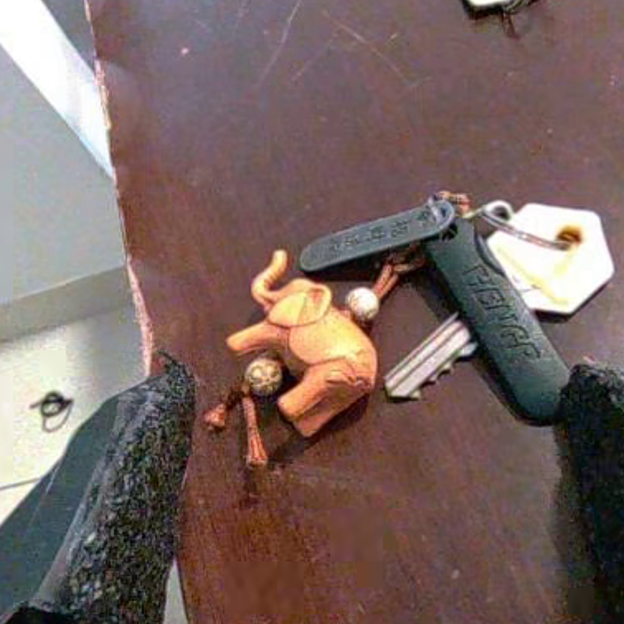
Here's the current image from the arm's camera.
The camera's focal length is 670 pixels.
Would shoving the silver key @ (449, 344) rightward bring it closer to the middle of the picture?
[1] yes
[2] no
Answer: 2
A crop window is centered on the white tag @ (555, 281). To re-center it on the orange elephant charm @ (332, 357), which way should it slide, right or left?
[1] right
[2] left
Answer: 2
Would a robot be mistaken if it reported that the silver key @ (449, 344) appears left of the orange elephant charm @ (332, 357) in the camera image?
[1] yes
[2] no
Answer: 1
